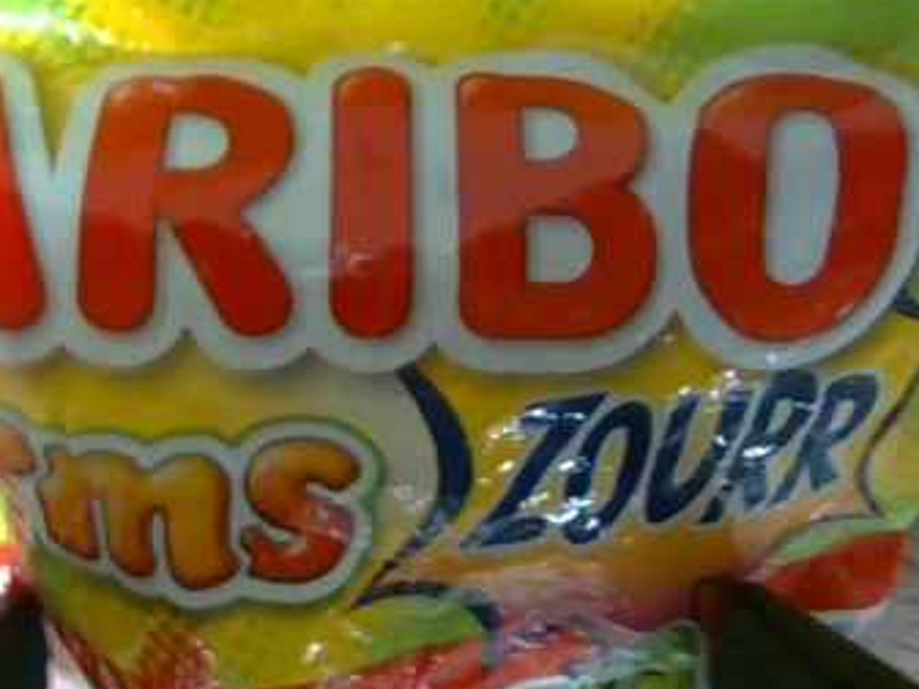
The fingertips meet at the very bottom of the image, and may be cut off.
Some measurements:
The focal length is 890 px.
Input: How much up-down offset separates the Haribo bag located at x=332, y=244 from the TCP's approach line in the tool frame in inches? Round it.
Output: Up 2 inches.
